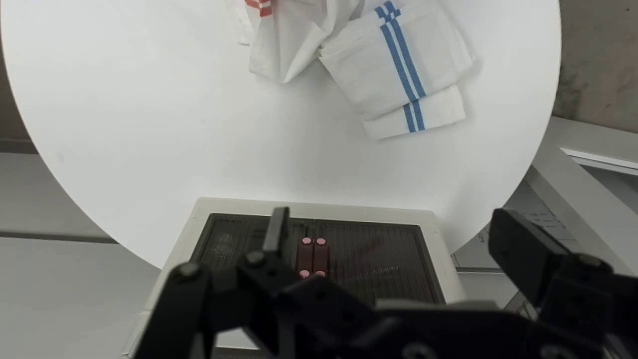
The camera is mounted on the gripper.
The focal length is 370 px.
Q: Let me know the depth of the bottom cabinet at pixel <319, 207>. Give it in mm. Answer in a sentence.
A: From the lens, the bottom cabinet at pixel <319, 207> is about 725 mm away.
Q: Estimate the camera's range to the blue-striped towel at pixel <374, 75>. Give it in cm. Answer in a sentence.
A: Along the camera's viewing axis, the blue-striped towel at pixel <374, 75> is 53.2 cm out.
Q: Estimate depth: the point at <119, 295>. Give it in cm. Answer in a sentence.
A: The estimated depth of the point at <119, 295> from the camera is 93.2 cm.
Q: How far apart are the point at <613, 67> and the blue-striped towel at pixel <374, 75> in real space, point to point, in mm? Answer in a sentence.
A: In the real scene, the point at <613, 67> and the blue-striped towel at pixel <374, 75> are separated by 1295 mm, point to point.
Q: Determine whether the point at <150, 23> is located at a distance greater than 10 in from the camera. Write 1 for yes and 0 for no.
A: 1
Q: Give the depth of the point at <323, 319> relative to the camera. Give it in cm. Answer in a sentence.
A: Looking through the camera, the point at <323, 319> is about 8.4 cm away.
